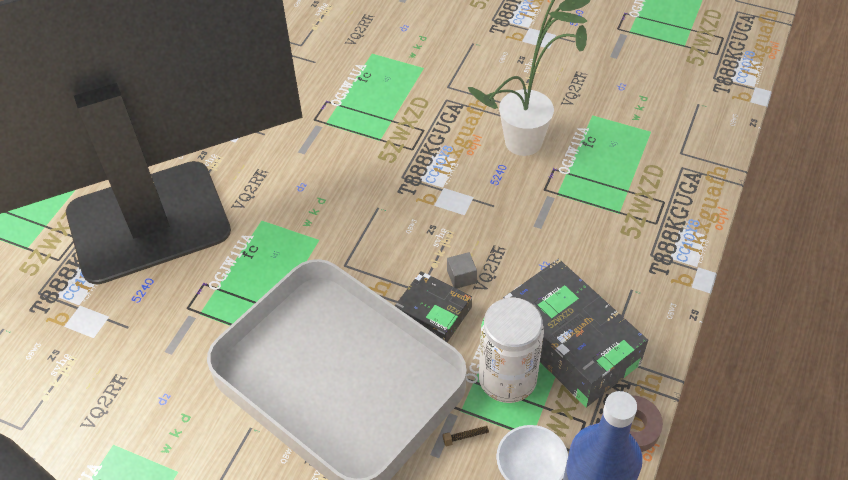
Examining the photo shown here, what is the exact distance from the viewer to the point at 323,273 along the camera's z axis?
1.386 meters

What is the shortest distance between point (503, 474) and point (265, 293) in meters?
0.429

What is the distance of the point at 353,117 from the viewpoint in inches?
62.58

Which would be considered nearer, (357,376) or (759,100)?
(357,376)

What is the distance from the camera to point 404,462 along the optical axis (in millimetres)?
1224

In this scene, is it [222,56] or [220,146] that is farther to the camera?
[220,146]

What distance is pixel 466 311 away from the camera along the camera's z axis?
134.9 cm

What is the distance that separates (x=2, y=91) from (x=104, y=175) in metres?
0.203

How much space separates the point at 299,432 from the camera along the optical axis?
1.253 m

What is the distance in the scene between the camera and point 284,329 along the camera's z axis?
134.6 centimetres

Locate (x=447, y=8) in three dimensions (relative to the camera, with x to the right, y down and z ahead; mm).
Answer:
(42, -412, 1746)

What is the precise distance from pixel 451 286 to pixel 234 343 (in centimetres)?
30.5

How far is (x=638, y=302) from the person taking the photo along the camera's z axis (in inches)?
53.71

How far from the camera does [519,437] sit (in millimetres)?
1233

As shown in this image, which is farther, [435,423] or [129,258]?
[129,258]

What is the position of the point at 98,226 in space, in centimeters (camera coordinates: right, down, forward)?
(-48.2, -2.0, 145.3)

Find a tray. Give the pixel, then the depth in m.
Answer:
[338,373], 1.303 m

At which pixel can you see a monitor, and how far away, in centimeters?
[135,115], 130.1 centimeters

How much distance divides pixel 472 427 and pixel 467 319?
16.3 centimetres
